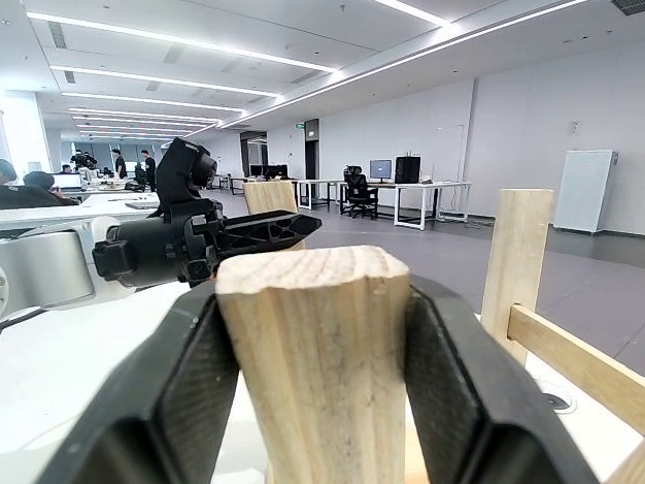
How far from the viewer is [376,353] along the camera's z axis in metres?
0.076

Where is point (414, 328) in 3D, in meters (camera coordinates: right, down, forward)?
(0.022, 0.021, 0.075)

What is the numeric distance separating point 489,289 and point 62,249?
327 mm

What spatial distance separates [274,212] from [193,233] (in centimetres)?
5.9

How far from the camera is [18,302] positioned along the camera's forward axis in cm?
20.9

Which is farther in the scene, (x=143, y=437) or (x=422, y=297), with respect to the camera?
(x=422, y=297)

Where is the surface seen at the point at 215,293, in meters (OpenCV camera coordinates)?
(-0.025, 0.012, 0.074)

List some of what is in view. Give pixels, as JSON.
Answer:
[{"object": "white cabinet", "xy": [585, 191]}]

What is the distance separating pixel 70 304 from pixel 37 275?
0.029 m

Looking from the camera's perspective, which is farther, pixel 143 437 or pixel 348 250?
pixel 348 250

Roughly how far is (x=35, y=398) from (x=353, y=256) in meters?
0.436

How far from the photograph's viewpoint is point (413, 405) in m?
0.075

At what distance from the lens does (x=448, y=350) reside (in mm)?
59

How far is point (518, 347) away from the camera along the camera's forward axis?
25.6 centimetres

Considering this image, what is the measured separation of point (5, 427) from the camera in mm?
287

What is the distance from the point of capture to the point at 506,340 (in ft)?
0.845

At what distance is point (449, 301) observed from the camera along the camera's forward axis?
0.232 ft

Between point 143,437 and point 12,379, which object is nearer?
point 143,437
